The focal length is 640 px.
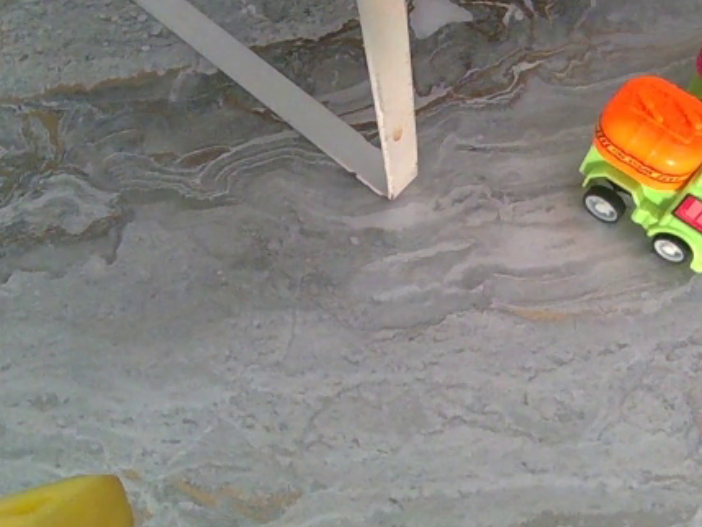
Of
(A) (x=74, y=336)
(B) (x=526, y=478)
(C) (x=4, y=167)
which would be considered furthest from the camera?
(C) (x=4, y=167)

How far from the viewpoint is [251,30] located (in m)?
0.227

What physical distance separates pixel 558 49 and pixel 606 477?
0.139m

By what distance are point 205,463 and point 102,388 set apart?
37 millimetres

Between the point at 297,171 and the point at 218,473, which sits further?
the point at 297,171

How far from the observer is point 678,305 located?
0.179 m

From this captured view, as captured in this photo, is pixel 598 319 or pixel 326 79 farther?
pixel 326 79

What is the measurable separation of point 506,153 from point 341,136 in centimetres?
5.3

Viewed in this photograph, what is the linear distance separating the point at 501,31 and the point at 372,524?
0.537 ft

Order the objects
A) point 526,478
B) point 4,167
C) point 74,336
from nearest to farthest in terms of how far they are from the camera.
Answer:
point 526,478, point 74,336, point 4,167

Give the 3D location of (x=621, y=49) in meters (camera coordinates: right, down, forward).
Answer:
(0.093, -0.074, 0.212)

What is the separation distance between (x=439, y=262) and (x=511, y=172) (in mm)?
38

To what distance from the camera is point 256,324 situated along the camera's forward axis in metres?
0.188

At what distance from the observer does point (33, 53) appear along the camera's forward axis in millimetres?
230

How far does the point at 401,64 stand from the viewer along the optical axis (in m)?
0.144

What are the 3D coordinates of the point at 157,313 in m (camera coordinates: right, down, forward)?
(-0.055, 0.014, 0.192)

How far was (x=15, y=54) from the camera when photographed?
231mm

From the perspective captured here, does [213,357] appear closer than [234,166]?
Yes

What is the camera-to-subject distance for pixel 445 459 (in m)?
0.170

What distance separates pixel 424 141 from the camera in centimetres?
20.5

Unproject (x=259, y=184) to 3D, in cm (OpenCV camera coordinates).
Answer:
(-2.8, -2.5, 20.5)

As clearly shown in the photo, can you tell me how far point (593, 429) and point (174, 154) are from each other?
152 mm

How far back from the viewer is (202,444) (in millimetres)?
178
